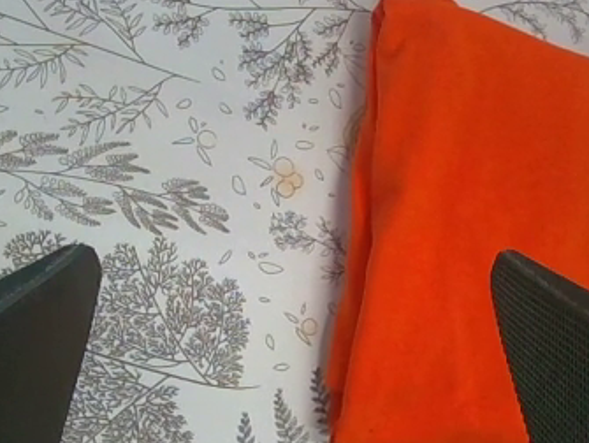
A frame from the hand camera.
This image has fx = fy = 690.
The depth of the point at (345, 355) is thirty-one centimetres.
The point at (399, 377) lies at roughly thirty centimetres from the camera.
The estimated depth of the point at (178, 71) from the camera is twenty-nine centimetres.
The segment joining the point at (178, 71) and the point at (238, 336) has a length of twelve centimetres.
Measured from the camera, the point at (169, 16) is twenty-nine centimetres away.
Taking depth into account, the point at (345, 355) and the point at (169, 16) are seventeen centimetres apart.
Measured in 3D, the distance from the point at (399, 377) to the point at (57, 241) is fifteen centimetres.
